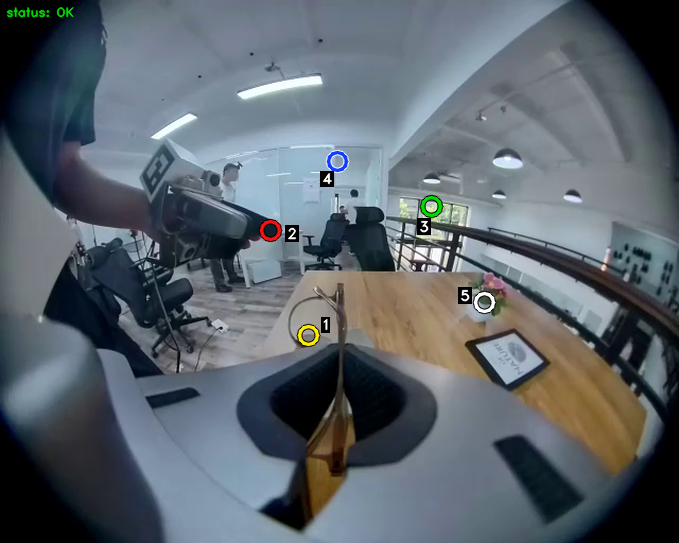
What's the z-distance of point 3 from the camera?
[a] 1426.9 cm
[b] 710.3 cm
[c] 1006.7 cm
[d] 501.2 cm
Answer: [d] 501.2 cm
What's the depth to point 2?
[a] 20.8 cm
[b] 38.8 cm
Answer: [a] 20.8 cm
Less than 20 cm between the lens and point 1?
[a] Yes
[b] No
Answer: [b] No
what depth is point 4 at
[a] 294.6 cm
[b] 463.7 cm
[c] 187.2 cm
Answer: [a] 294.6 cm
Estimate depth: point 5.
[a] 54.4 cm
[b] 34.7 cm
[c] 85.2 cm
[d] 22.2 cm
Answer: [b] 34.7 cm
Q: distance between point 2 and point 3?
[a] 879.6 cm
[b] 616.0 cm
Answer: [b] 616.0 cm
